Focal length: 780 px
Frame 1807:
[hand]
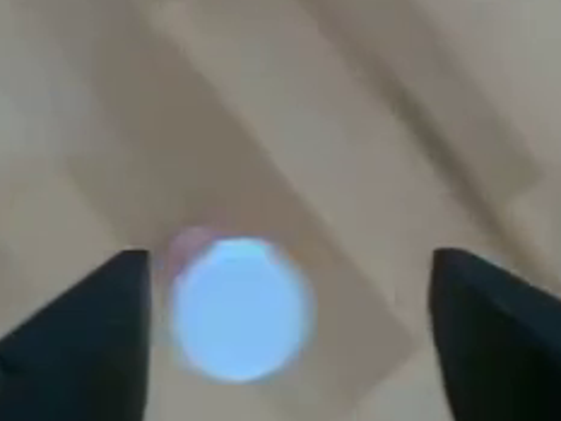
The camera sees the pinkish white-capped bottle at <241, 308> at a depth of 0.16 m.
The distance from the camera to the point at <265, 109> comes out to 0.21 m.
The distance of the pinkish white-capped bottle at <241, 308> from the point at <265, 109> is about 0.07 m.
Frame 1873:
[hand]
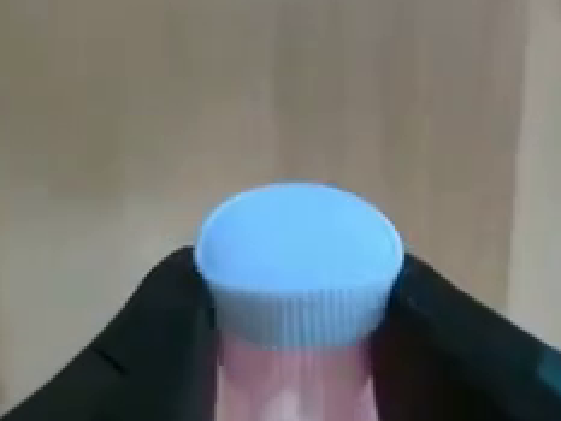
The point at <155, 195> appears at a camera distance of 0.13 m.
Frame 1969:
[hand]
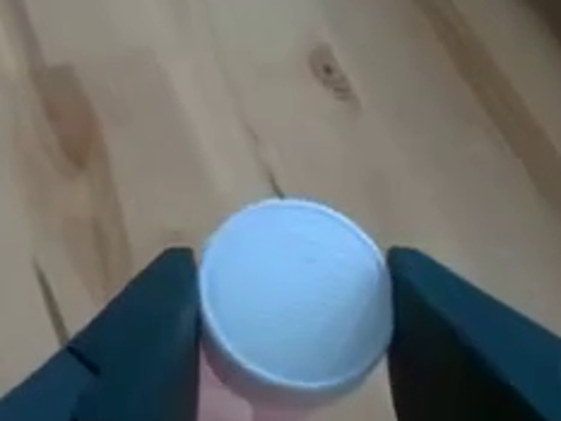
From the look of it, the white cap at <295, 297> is 0.10 m from the camera.
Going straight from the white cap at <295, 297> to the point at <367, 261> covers 0.01 m.
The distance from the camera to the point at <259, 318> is 0.10 m.
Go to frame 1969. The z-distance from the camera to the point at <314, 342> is 0.10 m.
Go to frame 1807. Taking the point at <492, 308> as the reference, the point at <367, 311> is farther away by 0.14 m.
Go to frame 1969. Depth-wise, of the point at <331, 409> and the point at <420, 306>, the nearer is the point at <420, 306>.
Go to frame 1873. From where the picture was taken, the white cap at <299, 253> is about 0.10 m away.
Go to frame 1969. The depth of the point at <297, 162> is 0.19 m.
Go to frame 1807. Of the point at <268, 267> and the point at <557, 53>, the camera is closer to the point at <268, 267>.
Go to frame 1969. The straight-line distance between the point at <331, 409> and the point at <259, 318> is 0.07 m.
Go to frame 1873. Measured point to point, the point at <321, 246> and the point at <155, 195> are 0.04 m apart.
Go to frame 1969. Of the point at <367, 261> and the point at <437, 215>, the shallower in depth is the point at <367, 261>.
